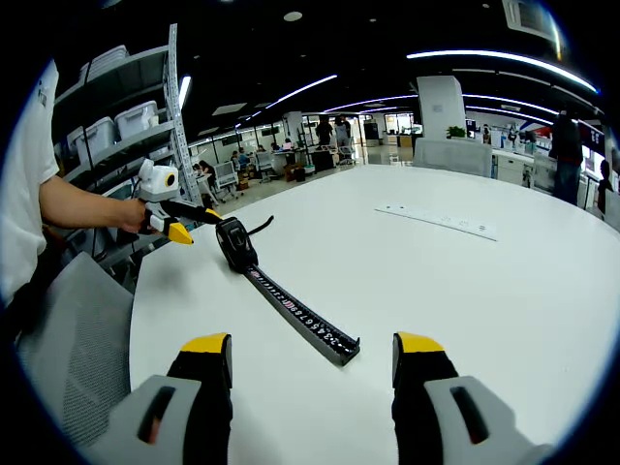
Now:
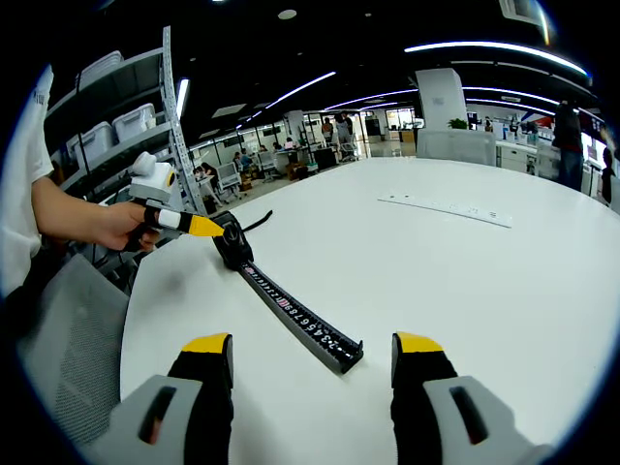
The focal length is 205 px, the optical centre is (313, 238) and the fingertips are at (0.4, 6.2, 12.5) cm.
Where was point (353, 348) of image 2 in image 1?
[351, 344]
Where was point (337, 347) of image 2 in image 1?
[338, 343]
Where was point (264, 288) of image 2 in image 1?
[271, 291]
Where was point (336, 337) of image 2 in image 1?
[337, 335]
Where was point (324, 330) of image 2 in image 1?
[326, 329]
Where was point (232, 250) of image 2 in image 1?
[239, 254]
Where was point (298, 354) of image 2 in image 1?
[302, 350]
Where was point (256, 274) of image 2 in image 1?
[261, 278]
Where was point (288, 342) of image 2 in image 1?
[293, 340]
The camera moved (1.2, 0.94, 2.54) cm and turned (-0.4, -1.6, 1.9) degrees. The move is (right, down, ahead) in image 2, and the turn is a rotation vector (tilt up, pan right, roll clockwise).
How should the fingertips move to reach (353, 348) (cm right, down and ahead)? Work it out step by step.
Same point in image 1: (351, 344)
Lens distortion: too large to triangulate
Depth ~ 14.1 cm
Right of the camera ~ 3.0 cm
Down from the camera ~ 8.5 cm
Offset = (right, down, depth) - fingertips = (3.0, 8.5, 14.1) - (0.4, 6.2, 12.5) = (2.6, 2.3, 1.6) cm
Would the fingertips close on that exact spot? no
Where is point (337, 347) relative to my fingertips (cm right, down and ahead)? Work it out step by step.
Same point in image 1: (338, 343)
Lens distortion: too large to triangulate
Depth ~ 14.5 cm
Right of the camera ~ 1.9 cm
Down from the camera ~ 8.5 cm
Offset = (right, down, depth) - fingertips = (1.9, 8.5, 14.5) - (0.4, 6.2, 12.5) = (1.5, 2.3, 2.0) cm
Would the fingertips close on that exact spot? no
